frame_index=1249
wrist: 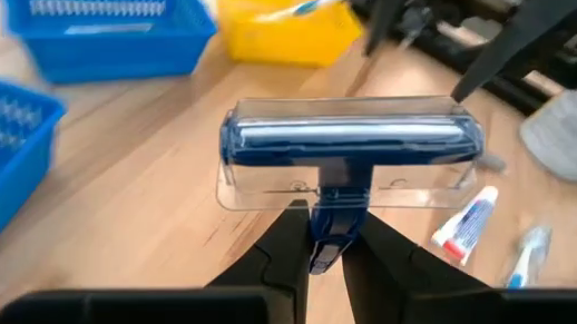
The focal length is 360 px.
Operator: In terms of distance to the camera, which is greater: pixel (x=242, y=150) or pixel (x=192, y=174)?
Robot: pixel (x=192, y=174)
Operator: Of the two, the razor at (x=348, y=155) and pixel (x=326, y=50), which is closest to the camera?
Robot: the razor at (x=348, y=155)
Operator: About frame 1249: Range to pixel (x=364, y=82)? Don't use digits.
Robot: forty-five centimetres
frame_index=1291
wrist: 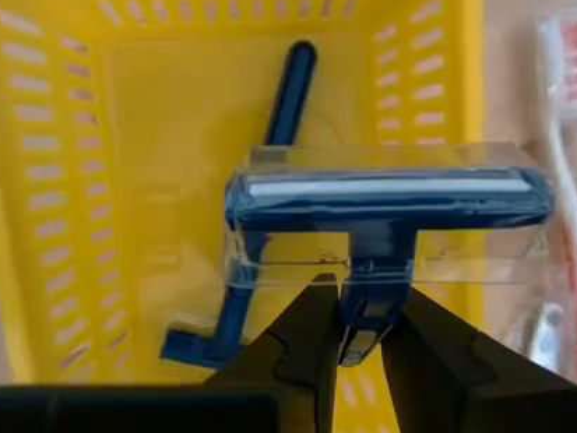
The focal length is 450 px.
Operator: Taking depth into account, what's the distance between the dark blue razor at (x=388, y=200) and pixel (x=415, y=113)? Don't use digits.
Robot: seven centimetres
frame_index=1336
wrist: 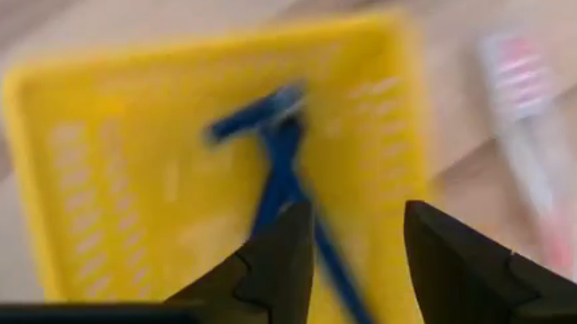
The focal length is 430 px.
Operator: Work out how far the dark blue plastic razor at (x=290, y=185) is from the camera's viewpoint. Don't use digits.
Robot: seventeen centimetres
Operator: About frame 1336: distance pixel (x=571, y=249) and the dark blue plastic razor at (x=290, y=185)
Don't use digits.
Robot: thirteen centimetres
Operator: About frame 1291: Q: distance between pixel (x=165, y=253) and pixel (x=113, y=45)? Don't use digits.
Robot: seven centimetres
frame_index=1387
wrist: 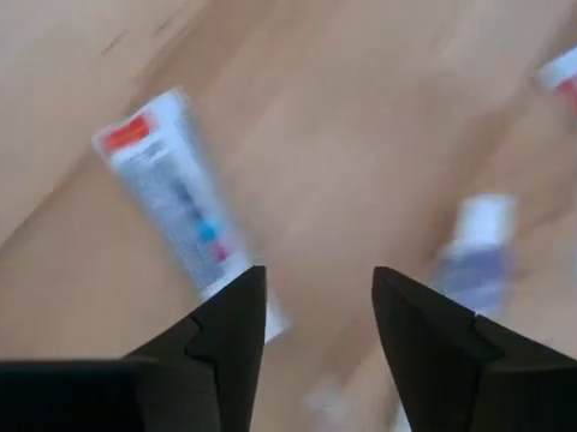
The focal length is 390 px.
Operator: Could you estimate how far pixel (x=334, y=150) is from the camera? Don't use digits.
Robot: seventeen centimetres
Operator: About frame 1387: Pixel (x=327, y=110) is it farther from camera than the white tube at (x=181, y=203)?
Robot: yes
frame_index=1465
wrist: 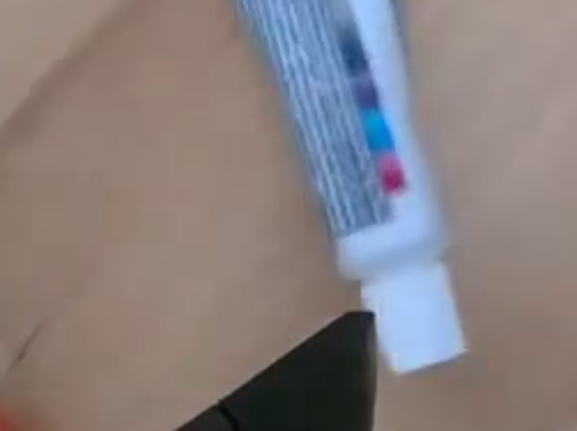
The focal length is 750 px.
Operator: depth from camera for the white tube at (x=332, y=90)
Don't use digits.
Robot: fourteen centimetres
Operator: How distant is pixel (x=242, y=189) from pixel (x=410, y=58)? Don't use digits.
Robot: four centimetres
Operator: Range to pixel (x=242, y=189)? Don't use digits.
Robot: sixteen centimetres
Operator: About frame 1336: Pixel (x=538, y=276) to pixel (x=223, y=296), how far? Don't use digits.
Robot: five centimetres
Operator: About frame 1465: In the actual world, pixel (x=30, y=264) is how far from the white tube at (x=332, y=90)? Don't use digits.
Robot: seven centimetres
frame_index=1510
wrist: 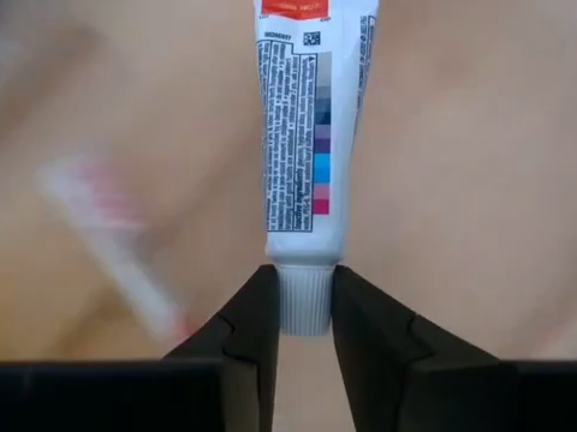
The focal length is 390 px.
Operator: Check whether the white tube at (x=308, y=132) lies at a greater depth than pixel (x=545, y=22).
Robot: no
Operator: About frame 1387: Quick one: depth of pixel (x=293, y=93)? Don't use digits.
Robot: seventeen centimetres
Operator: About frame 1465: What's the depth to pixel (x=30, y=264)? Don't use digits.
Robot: sixteen centimetres
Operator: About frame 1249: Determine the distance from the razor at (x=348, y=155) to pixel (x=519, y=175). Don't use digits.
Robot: forty-six centimetres
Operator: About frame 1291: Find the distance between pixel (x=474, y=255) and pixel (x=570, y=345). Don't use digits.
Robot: fourteen centimetres
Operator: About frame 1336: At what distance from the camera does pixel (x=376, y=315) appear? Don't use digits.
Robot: nineteen centimetres
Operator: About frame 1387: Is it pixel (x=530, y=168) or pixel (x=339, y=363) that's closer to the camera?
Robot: pixel (x=339, y=363)
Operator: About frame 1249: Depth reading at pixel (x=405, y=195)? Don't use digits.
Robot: seven centimetres
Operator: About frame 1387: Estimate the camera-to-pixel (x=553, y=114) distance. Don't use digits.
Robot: nineteen centimetres
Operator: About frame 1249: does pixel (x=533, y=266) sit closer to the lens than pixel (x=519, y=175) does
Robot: yes
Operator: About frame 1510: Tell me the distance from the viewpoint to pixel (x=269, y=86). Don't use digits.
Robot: eleven centimetres
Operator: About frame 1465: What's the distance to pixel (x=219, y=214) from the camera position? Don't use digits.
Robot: sixteen centimetres
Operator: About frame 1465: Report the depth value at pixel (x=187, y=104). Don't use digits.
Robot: sixteen centimetres
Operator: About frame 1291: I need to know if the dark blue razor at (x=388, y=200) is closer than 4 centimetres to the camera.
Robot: no
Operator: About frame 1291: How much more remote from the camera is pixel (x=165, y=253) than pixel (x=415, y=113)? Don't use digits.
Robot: three centimetres
